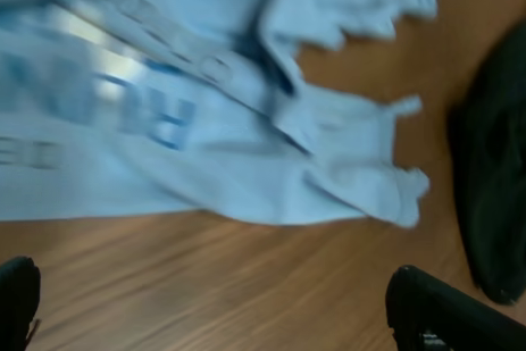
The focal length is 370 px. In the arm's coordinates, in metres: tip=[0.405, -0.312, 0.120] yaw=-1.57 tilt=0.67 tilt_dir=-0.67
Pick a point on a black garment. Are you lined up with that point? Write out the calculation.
Black garment: pixel (508, 122)
Spot straight below the gripper: (114, 216)
Error right in the picture: about 0.364 m
Error up in the picture: about 0.074 m
Picture right, in the arm's axes = (cos(yaw), sin(yaw)) = (cos(-1.57), sin(-1.57)) = (0.001, -1.000)
Picture up, in the arm's axes = (-sin(yaw), cos(yaw)) = (1.000, 0.001)
Move = error right * picture right + error up * picture up = 0.364 * (0.001, -1.000) + 0.074 * (1.000, 0.001) = (0.074, -0.364) m
New position = tip + move = (0.405, -0.312) + (0.074, -0.364) = (0.479, -0.676) m
Length of the move = sqrt(0.074^2 + (-0.364)^2) = 0.371 m
Lined up (within 0.02 m)? 0.371 >= 0.02, so no
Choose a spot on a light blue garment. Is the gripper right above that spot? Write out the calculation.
Light blue garment: pixel (11, 130)
Spot straight below the gripper: (114, 216)
Error right in the picture: about -0.053 m
Error up in the picture: about 0.046 m
Picture right, in the arm's axes = (cos(yaw), sin(yaw)) = (cos(-1.57), sin(-1.57)) = (0.001, -1.000)
Picture up, in the arm's axes = (-sin(yaw), cos(yaw)) = (1.000, 0.001)
Move = error right * picture right + error up * picture up = -0.053 * (0.001, -1.000) + 0.046 * (1.000, 0.001) = (0.046, 0.053) m
New position = tip + move = (0.405, -0.312) + (0.046, 0.053) = (0.451, -0.259) m
Length of the move = sqrt(0.046^2 + 0.053^2) = 0.070 m
Lined up (within 0.02 m)? 0.070 >= 0.02, so no
